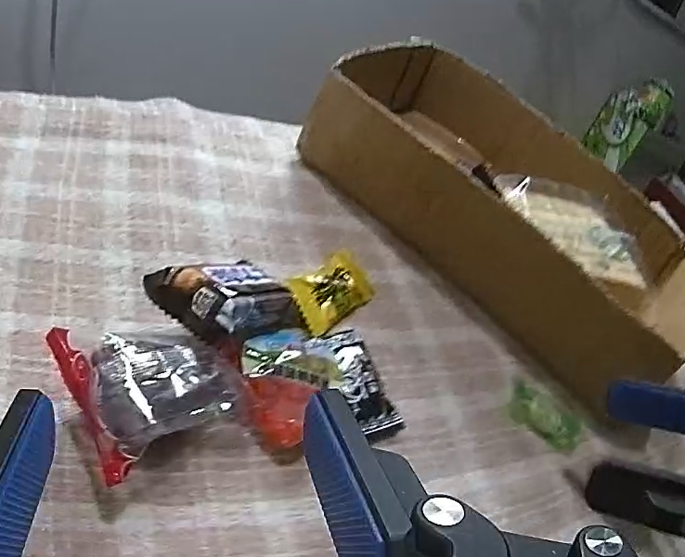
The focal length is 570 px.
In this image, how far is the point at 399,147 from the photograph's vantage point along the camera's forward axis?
293mm

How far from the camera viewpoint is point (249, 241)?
0.27m

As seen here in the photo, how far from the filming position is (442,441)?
0.24m

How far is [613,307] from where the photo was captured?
0.26 metres

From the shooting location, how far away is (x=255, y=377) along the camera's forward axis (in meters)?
0.20

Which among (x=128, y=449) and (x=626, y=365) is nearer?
(x=128, y=449)

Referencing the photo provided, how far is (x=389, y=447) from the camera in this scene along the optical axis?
8.99 inches

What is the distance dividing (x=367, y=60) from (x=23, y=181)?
0.22 metres

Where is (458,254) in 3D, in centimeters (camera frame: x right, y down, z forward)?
(6.4, -1.2, 30.7)

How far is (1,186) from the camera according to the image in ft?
0.74

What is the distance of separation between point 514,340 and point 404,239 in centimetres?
8.6

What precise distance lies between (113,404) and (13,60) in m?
0.66

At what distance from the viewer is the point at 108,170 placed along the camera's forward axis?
26.4 centimetres

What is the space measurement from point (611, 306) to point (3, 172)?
30.3cm

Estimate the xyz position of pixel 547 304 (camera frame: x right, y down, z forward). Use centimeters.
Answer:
(10.9, 1.4, 28.7)

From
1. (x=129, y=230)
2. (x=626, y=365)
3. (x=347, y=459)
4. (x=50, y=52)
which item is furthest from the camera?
(x=50, y=52)

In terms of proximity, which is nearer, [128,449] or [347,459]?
[347,459]
